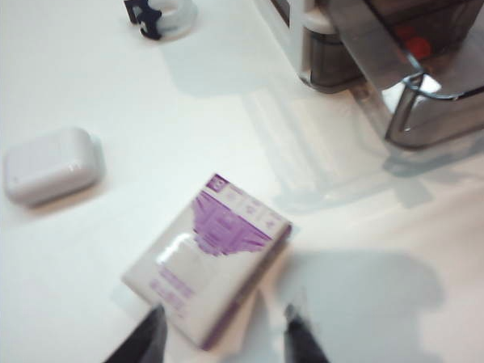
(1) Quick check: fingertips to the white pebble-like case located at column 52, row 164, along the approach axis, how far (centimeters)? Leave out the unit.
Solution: 13.5
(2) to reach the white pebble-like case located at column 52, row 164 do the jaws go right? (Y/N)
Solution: N
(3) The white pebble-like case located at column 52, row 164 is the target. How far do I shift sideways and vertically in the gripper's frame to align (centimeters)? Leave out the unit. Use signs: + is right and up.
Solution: [-12.1, -2.8]
